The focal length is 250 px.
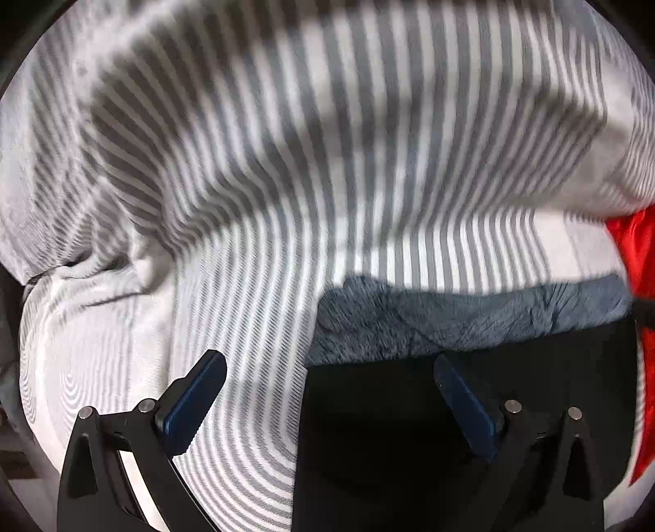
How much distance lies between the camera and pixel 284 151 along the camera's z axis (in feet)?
0.445

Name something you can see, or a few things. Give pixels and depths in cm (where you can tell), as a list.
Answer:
- blue-grey leaf-patterned band (470,314)
- pants (408,410)
- red cloth (638,254)
- striped bedsheet (253,287): 22.4 cm

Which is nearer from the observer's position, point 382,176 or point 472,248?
point 382,176

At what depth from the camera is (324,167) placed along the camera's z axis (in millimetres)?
151

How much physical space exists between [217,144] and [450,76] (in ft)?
0.461

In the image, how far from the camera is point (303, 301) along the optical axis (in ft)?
0.697

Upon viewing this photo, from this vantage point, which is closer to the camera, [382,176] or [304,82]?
[304,82]

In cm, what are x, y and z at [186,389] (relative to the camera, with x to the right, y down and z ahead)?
(-5.1, 4.2, 7.5)

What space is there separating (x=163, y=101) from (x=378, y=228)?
18.1 cm

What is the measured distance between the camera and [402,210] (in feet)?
0.585

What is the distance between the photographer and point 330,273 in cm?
21.6

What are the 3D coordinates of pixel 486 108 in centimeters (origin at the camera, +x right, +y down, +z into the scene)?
(9.0, -9.4, 9.9)

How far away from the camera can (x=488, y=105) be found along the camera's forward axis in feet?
0.316

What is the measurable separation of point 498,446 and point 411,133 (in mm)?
151

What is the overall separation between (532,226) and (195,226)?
33.8 cm

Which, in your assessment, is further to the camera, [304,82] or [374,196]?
[374,196]

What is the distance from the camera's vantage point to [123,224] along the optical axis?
20.7 cm

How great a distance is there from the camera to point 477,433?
0.059 metres
